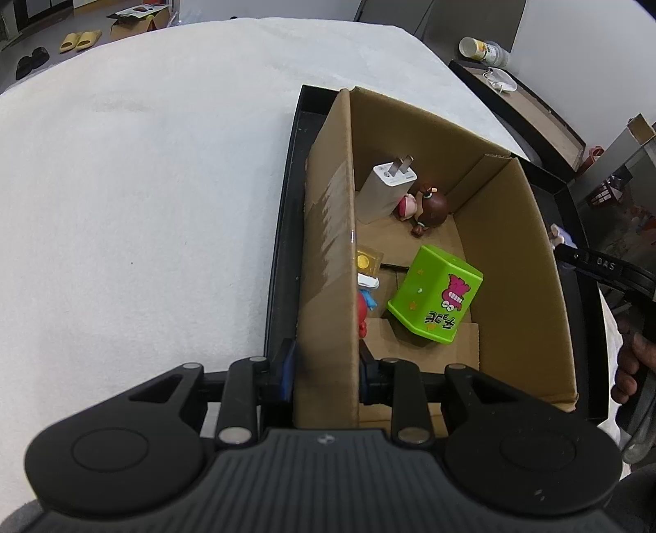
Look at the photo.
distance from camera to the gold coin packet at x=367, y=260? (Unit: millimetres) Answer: Approximately 204 millimetres.
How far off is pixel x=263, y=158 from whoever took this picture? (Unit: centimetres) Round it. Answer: Roughly 26 centimetres.
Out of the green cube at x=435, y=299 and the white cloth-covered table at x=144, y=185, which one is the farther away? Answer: The white cloth-covered table is the more distant one.
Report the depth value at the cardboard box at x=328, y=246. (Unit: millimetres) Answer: Estimated at 148 millimetres.
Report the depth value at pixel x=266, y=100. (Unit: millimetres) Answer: Approximately 301 millimetres.
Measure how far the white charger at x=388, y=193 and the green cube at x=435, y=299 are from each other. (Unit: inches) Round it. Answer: Just about 3 inches.
